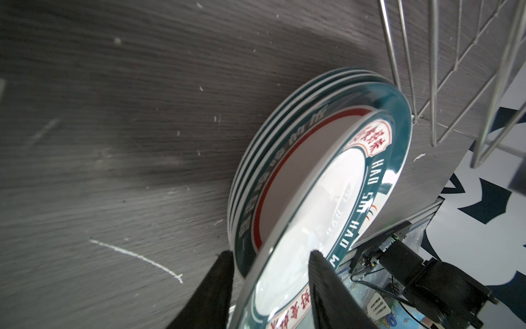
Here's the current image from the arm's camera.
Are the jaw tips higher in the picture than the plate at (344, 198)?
no
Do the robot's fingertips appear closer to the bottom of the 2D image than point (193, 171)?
yes
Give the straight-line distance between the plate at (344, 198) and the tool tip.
3.9 inches
